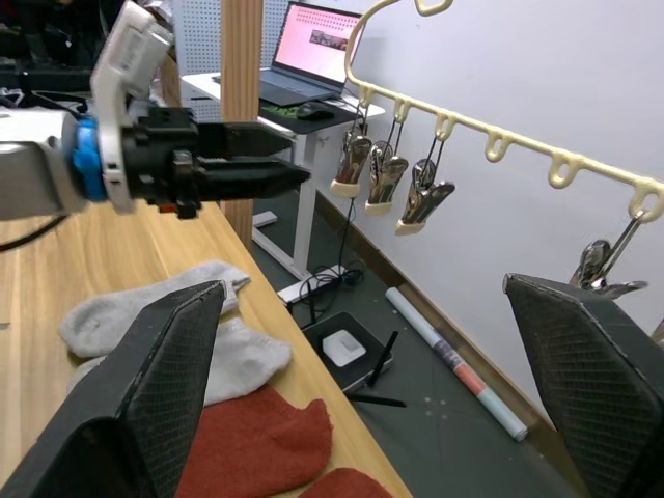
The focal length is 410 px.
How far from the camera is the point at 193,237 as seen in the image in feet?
1.726

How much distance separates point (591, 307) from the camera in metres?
0.077

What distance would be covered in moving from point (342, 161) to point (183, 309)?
0.234 metres

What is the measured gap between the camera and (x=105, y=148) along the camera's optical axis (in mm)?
234

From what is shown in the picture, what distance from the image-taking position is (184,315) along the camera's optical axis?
0.255ft

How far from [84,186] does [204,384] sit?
0.691ft

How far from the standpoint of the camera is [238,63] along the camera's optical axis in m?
0.490

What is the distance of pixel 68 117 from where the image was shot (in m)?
0.238

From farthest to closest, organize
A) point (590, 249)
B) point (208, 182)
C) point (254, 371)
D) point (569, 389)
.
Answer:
point (254, 371)
point (208, 182)
point (590, 249)
point (569, 389)

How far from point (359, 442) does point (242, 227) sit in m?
0.365

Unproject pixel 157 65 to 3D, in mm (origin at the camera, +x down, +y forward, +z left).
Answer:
(-102, 231, 100)

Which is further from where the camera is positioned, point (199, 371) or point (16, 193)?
point (16, 193)

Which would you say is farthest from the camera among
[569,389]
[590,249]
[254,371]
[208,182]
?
[254,371]

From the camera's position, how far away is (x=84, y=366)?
0.335 m

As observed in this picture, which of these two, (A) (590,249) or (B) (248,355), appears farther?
(B) (248,355)

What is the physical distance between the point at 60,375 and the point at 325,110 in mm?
875

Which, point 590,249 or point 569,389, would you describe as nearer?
point 569,389

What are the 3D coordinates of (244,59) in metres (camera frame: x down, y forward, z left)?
(-0.223, 0.490, 0.107)

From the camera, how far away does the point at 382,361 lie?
105.7 centimetres

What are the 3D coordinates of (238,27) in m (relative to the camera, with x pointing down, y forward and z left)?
(-0.250, 0.468, 0.110)

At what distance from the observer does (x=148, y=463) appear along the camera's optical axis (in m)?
0.063

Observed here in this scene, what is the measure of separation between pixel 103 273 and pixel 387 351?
30.12 inches

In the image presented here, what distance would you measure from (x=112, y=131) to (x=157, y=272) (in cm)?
25.9
